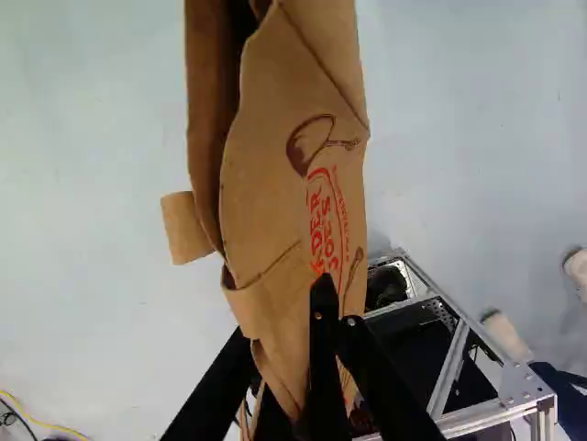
**What distance is point (476,412) from the camera at? Tell me briefly.**
The camera is 0.276 m from point (476,412).

**Kindly provide the distance between point (138,304) and point (476,412). Tell me briefly.**
Roughly 1.096 m in a straight line.

**Please verify whether the lens is less than 1.2 m from point (155,191).**
yep

**Relative to the camera, is point (393,225) farther off than point (335,311)?**
yep

**the depth at point (138,304)? Tell me briefly.**
It's 0.901 m away.

**how far point (108,208) from point (475,402)
Tell me briefly.**
It's about 1.101 m.

